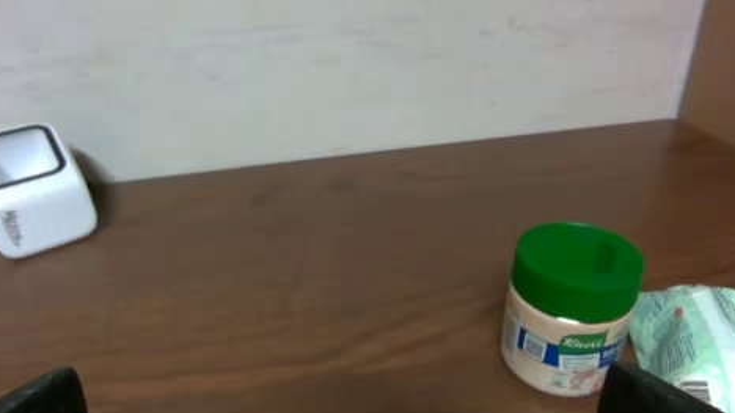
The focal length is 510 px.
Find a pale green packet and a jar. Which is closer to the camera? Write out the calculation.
Pale green packet: pixel (694, 322), depth ≈ 29.2 cm
Jar: pixel (580, 266), depth ≈ 26.4 cm
Comparison: 26.4 < 29.2
Closer to the camera: jar
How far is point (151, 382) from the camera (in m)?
0.329
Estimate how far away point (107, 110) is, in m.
0.553
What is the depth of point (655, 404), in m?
0.079
